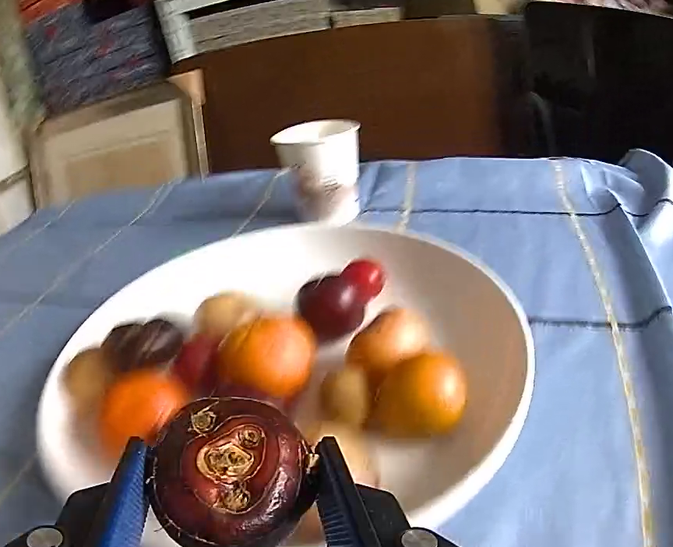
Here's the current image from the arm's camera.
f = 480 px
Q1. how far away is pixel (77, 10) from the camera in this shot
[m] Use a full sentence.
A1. In camera coordinates, pixel (77, 10) has a depth of 1.245 m.

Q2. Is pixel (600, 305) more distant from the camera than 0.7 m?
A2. Nope.

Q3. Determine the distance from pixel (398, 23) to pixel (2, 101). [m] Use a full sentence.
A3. The segment joining pixel (398, 23) and pixel (2, 101) has a length of 1.276 m.

